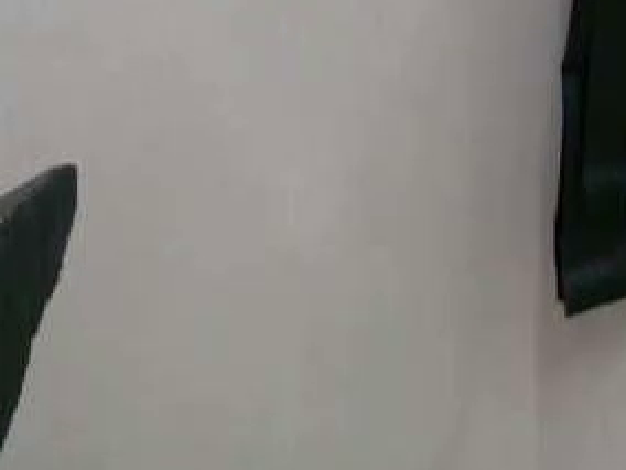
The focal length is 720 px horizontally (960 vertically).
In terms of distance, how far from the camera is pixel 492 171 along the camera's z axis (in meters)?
0.48

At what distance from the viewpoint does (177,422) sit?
1.794 ft

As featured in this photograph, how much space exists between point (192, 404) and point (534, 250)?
26.2 centimetres

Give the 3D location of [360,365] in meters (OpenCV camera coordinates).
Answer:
(0.035, 0.071, 0.526)

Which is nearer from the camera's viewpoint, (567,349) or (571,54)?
(571,54)

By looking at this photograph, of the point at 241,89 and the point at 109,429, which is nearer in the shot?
the point at 241,89

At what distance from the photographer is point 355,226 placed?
0.49 meters

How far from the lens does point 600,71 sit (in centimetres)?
39.0

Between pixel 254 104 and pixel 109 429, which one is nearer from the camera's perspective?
pixel 254 104

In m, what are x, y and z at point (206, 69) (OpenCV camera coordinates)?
(-0.069, -0.081, 0.461)

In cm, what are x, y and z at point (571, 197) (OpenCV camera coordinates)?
(15.1, -1.7, 42.0)

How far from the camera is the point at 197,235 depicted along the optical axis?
49.7 cm

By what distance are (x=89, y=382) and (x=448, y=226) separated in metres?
0.28

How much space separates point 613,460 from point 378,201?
0.24m

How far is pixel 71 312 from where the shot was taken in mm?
520

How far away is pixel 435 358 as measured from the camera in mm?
522

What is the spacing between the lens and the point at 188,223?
1.624 ft

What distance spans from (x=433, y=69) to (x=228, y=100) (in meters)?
0.13

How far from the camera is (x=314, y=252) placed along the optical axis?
19.63 inches

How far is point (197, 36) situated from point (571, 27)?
0.743 feet

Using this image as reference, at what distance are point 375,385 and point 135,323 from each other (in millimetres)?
179
